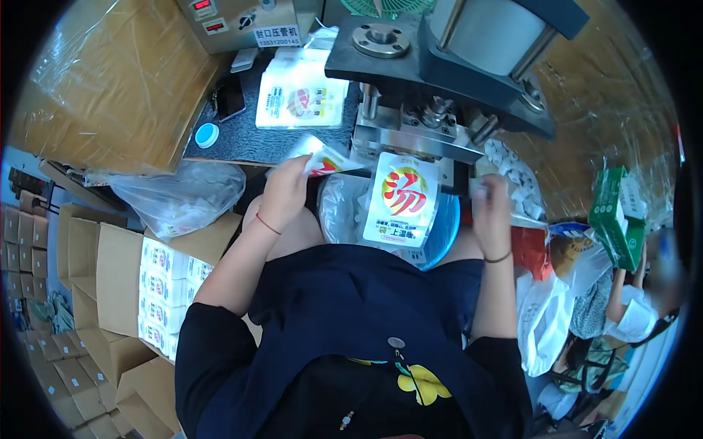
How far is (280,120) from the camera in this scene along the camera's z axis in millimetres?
443

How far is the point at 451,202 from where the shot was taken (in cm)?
57.6

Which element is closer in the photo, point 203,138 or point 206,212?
point 203,138

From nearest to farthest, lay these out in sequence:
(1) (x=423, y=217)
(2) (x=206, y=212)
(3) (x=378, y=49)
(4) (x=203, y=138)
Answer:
1. (3) (x=378, y=49)
2. (1) (x=423, y=217)
3. (4) (x=203, y=138)
4. (2) (x=206, y=212)

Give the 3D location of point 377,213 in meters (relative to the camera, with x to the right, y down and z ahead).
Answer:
(0.054, -0.011, 0.379)

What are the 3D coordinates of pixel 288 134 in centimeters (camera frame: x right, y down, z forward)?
(-11.9, -18.0, 44.3)

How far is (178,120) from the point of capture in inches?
14.63

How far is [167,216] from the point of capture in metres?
0.55

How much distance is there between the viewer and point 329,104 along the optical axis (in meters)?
0.44

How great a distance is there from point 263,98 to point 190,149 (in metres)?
0.22

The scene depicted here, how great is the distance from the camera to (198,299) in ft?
1.11

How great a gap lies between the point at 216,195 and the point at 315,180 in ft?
1.22

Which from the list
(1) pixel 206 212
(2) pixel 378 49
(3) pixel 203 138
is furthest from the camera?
(1) pixel 206 212

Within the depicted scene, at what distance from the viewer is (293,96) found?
43.6 cm

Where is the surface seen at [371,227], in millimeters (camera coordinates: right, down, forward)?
(44, 13, 387)

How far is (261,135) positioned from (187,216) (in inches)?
16.27

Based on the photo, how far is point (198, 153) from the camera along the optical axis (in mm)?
438

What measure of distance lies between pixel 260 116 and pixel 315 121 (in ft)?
0.40

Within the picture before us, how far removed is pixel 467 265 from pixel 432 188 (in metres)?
0.36

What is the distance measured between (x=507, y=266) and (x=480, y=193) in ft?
0.43

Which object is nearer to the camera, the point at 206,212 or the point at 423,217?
the point at 423,217

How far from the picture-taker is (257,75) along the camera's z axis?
1.503 ft
